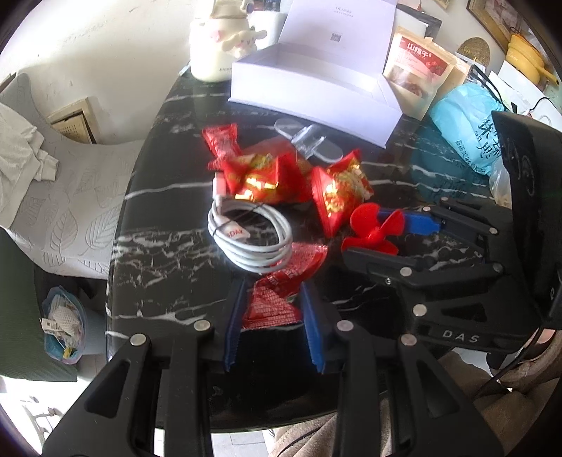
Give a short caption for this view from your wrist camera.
Gripper over a cluttered black marble table
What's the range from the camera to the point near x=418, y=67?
10 in
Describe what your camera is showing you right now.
My black gripper fingers are reaching over a black marble-patterned table with red shiny wrapped packets, a coiled white cable and an open white box on it, and there is a grey chair to the left.
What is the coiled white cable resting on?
It is resting on the black marble-patterned table.
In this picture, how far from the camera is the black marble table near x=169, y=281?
5 in
